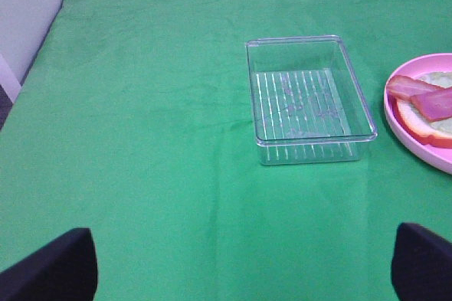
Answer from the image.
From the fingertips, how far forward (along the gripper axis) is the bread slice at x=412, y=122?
About 0.335 metres
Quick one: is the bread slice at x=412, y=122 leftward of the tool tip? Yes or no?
No
